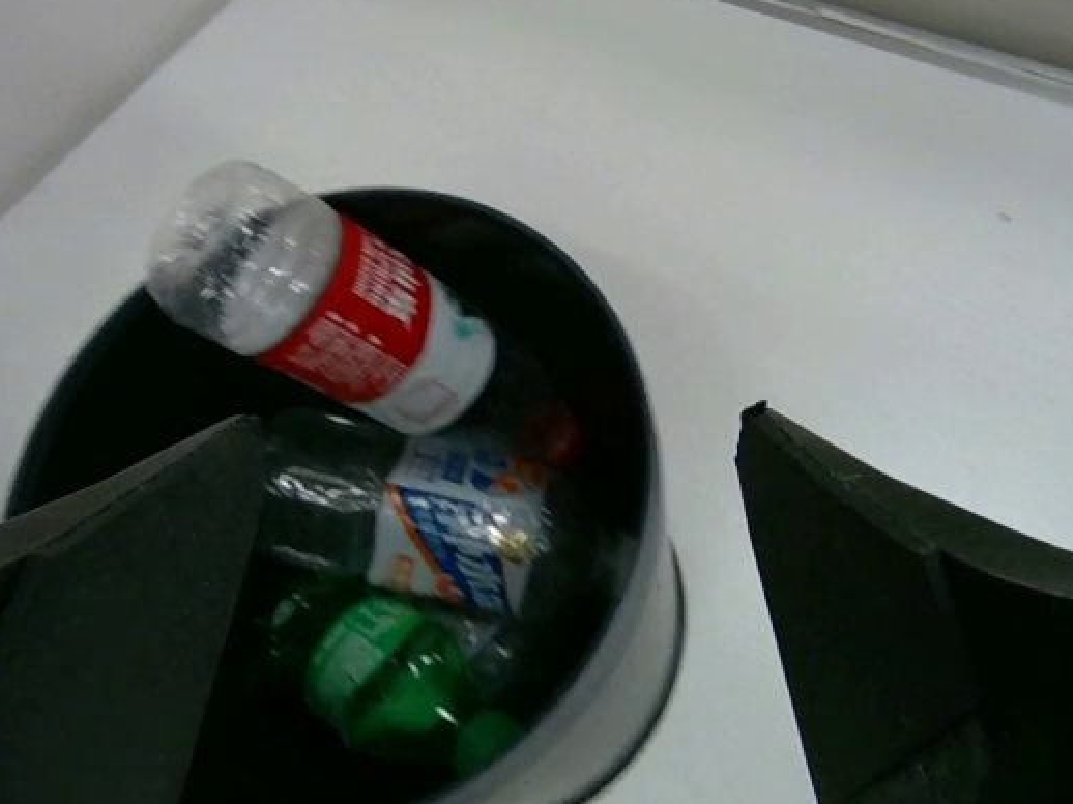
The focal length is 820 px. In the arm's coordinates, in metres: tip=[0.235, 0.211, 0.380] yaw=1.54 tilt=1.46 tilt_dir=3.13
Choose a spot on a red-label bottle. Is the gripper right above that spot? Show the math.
Red-label bottle: at (326, 299)
Going straight down, the gripper lands at: (627, 697)
Gap right in the picture ≈ -0.078 m
Gap up in the picture ≈ 0.093 m
Picture right, in the arm's axes = (cos(yaw), sin(yaw)) = (cos(1.54), sin(1.54)) = (0.031, 1.000)
Picture up, in the arm's axes = (-sin(yaw), cos(yaw)) = (-1.000, 0.031)
Move = gap right × picture right + gap up × picture up = -0.078 × (0.031, 1.000) + 0.093 × (-1.000, 0.031) = (-0.095, -0.075) m
Target = tip + move = (0.235, 0.211) + (-0.095, -0.075) = (0.140, 0.136) m
Length of the move = √((-0.095)² + (-0.075)²) = 0.121 m
Lined up (within 0.02 m)? 0.121 ≥ 0.02, so no
